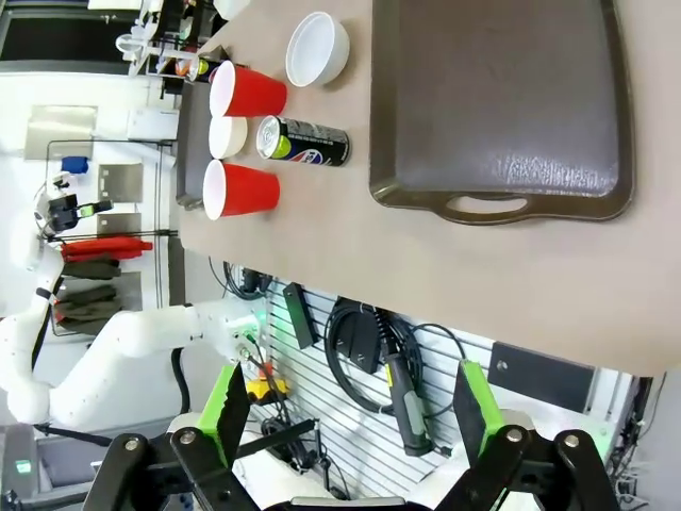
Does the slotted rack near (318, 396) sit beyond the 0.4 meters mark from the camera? yes
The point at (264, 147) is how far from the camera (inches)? 17.7 inches
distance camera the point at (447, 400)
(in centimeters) 58.5 centimeters
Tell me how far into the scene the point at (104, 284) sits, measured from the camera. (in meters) 3.634 meters
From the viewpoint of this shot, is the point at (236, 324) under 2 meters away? yes
